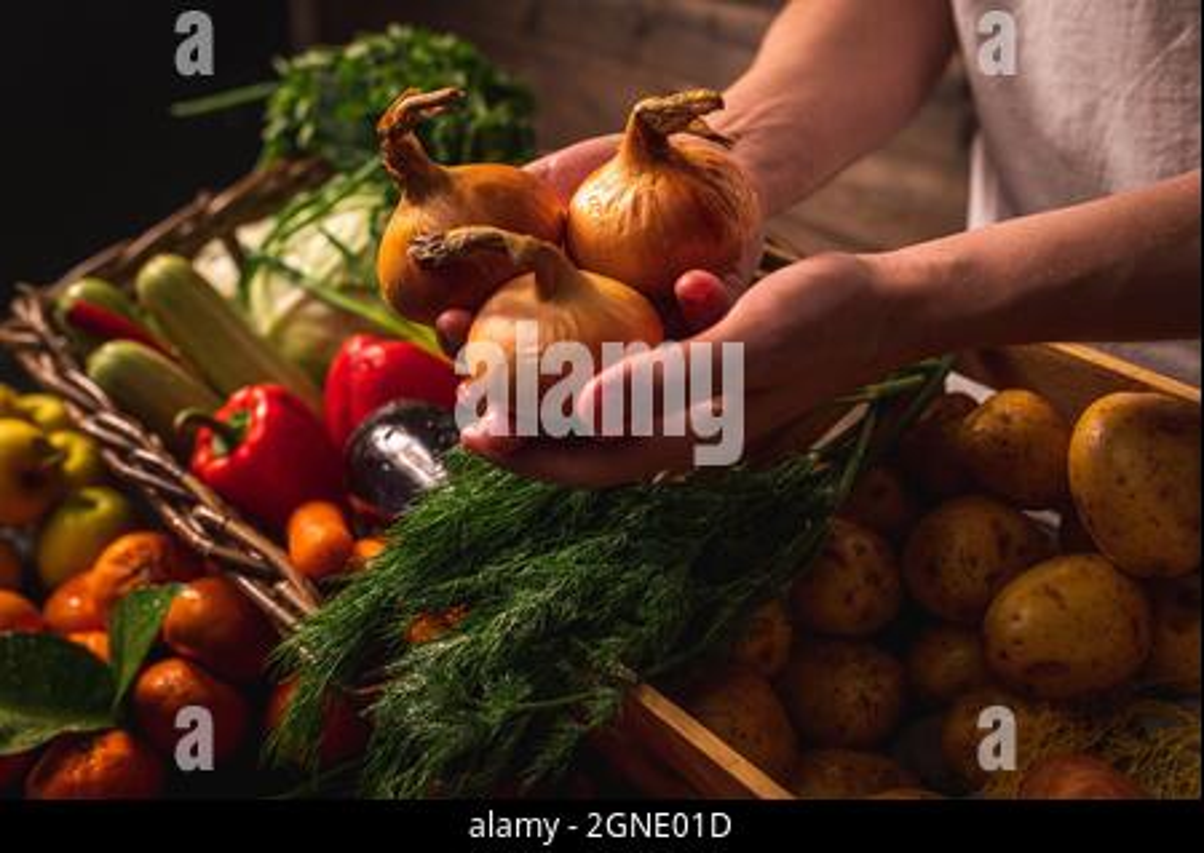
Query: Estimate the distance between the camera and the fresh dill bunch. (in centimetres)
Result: 89.7cm
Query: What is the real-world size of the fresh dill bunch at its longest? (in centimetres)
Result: 34.2cm
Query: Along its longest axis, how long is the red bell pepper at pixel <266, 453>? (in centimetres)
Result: 10.2cm
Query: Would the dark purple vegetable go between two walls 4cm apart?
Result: no
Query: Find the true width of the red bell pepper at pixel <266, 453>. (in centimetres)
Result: 7.1cm
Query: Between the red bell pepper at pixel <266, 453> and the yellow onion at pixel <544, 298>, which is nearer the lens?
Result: the yellow onion
